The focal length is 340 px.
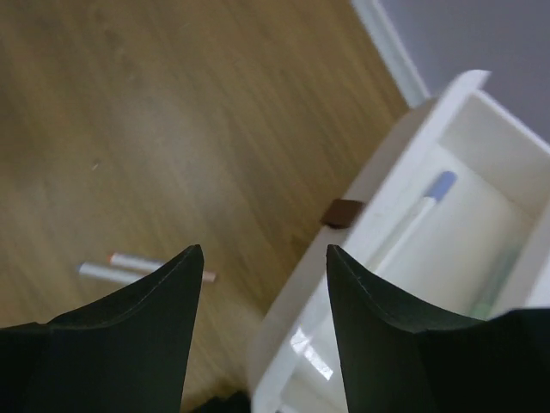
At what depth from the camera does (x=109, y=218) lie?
1.278 feet

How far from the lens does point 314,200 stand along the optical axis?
43.6cm

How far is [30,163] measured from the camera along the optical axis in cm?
38.0

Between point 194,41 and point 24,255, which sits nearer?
point 24,255

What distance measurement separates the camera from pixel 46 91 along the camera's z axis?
1.284ft

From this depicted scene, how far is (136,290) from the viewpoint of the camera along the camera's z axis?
0.095 m

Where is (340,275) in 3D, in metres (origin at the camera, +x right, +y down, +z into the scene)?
(0.021, 0.022, 0.112)

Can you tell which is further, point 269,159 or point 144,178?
point 269,159

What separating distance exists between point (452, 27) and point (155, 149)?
380mm

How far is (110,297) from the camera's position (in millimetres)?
91

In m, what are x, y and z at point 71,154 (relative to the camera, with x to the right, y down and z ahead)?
(-0.239, -0.063, 0.389)

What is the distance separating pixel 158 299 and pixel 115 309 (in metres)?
0.013

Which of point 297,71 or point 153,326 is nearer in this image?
point 153,326

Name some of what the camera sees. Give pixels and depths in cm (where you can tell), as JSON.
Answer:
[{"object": "open cream-white drawer", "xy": [387, 194], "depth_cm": 20.3}, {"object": "dark handle", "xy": [346, 212]}, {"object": "blue cap", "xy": [443, 185], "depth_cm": 28.1}]

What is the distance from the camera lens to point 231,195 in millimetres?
418

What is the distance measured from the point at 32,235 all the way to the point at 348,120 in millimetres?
409

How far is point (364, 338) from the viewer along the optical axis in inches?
3.25

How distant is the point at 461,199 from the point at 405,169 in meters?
0.112
